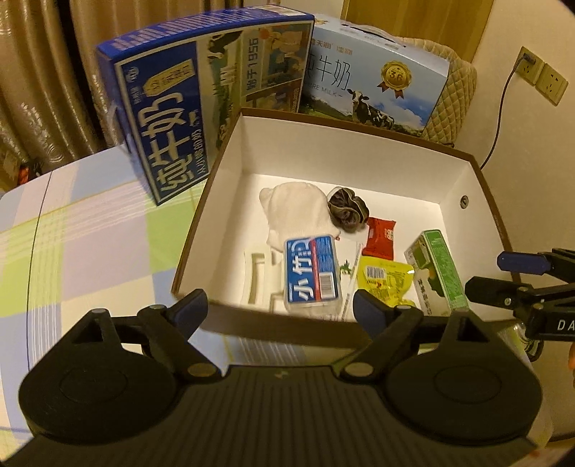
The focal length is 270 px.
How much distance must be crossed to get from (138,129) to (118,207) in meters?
0.153

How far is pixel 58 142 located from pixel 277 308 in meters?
1.524

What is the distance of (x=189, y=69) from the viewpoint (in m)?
0.241

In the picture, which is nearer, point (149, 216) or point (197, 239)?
point (197, 239)

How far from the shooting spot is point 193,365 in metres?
0.061

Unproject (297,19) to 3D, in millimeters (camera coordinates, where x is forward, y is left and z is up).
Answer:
(278, -23, 278)

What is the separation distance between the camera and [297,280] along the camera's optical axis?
0.258 meters

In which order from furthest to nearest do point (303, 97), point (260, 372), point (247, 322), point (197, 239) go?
1. point (303, 97)
2. point (197, 239)
3. point (247, 322)
4. point (260, 372)

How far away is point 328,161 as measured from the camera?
367 millimetres

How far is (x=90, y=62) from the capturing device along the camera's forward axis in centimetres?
80.7

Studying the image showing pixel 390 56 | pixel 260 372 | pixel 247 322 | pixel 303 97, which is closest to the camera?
pixel 260 372

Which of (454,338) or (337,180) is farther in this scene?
(337,180)

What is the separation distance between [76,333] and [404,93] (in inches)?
17.40

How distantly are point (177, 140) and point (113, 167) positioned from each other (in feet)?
0.610

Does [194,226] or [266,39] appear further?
[266,39]

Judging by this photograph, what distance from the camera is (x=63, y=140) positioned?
3.404ft

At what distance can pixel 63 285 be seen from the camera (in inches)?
10.56

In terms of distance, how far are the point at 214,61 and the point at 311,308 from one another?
11.15 inches

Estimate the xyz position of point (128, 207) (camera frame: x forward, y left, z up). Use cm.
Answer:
(35.0, 22.6, 2.8)

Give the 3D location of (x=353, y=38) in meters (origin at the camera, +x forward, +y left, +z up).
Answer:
(0.316, -0.108, 0.281)

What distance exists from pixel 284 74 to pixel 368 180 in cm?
20.2

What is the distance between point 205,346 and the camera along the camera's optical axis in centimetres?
26.0

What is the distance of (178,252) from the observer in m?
0.320
